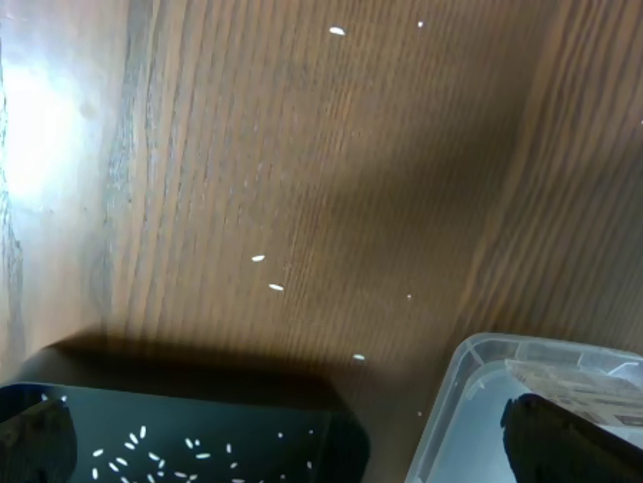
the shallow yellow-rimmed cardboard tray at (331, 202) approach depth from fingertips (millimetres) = No shallow yellow-rimmed cardboard tray in this image
